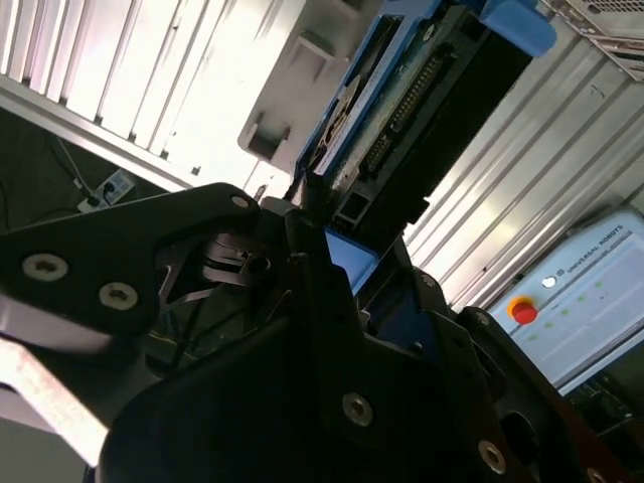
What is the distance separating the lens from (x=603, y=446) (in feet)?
0.287

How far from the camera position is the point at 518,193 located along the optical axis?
0.495 meters

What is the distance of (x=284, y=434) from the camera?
6.3 cm

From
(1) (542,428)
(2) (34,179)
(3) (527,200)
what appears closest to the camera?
(1) (542,428)

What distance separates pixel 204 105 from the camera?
1.458 feet

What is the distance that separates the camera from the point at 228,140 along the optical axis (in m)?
0.464

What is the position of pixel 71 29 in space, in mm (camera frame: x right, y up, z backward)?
(-256, 217, -407)

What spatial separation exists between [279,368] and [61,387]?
0.113 ft

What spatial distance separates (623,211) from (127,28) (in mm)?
592

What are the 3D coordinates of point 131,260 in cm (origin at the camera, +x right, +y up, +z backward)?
(-3.6, -0.4, -7.5)

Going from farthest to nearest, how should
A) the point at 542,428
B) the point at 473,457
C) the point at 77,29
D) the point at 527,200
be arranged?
the point at 527,200
the point at 77,29
the point at 542,428
the point at 473,457

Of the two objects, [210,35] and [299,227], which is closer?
[299,227]

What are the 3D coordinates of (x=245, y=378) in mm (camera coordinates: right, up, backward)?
(-13, -24, -68)

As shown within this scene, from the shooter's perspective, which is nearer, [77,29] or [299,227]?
[299,227]

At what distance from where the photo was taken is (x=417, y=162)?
116 millimetres

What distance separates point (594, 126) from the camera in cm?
45.2

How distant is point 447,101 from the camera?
108 millimetres

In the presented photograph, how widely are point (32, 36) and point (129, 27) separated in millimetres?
103

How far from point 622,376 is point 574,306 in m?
1.717

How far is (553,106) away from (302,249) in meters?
0.458

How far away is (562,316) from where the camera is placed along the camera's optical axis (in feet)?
1.805

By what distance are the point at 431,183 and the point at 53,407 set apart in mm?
103
